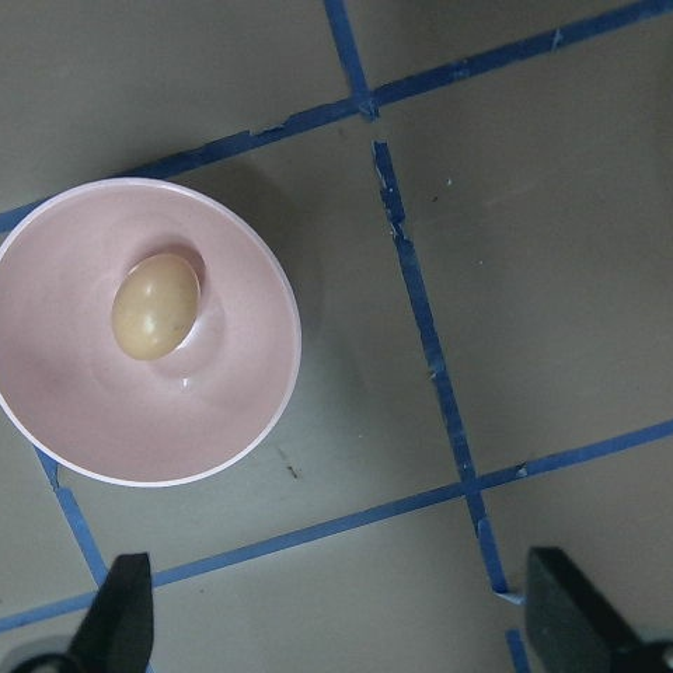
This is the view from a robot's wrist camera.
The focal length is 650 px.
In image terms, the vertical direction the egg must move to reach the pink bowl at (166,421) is down.
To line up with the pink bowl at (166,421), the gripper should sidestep left.
